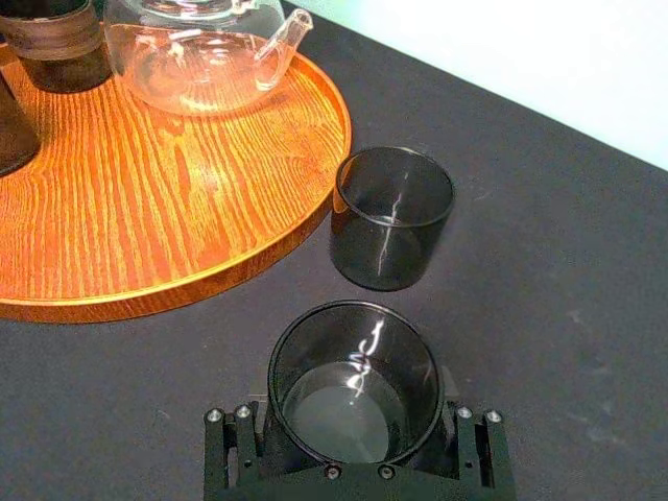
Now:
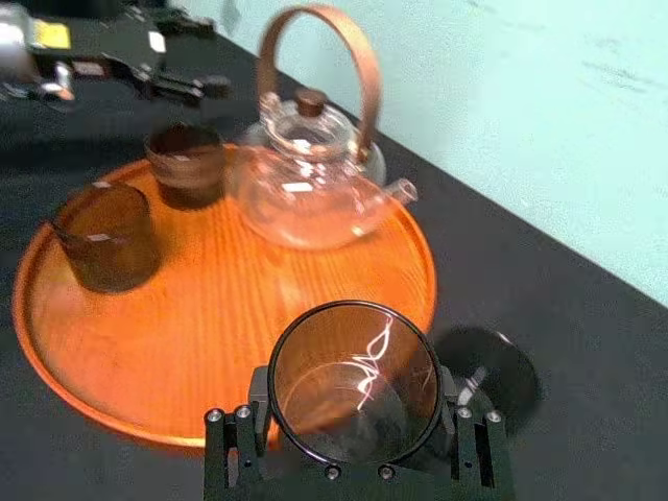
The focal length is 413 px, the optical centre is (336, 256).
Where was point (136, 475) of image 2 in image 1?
[28, 349]
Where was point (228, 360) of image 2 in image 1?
[126, 230]
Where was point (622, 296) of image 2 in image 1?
[546, 132]
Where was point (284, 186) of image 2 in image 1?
[169, 37]
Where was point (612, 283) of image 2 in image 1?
[536, 121]
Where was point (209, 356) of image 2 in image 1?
[104, 228]
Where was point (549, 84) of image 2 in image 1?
out of view
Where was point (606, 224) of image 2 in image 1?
[528, 61]
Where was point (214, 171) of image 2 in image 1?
[89, 37]
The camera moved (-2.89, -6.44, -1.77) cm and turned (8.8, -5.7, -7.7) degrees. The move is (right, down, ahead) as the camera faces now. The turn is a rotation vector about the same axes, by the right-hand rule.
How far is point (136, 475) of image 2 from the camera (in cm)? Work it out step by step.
Same point in image 1: (28, 349)
Lens distortion: small
Without the rotation = (28, 349) rotated by (-8.8, 5.7, 7.7) degrees = (64, 370)
Parallax in y = 370 - 475 = -105 px
Pixels from centre = 370 - 256 = 114 px
Depth = (focal length * move down - pixels from centre * move ahead) / parallax = (413 * (-6.44) - 114 * (-1.77)) / (-105) = (-2659.72 - (-201.78)) / (-105) = -2457.94 / (-105) = 23.4 cm
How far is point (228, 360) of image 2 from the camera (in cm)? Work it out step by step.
Same point in image 1: (126, 230)
Lens distortion: small
Without the rotation = (126, 230) rotated by (-8.8, 5.7, 7.7) degrees = (177, 269)
Parallax in y = 269 - 360 = -91 px
Pixels from centre = 269 - 256 = 13 px
Depth = (focal length * move down - pixels from centre * move ahead) / parallax = (413 * (-6.44) - 13 * (-1.77)) / (-91) = (-2659.72 - (-23.01)) / (-91) = -2636.71 / (-91) = 29.0 cm
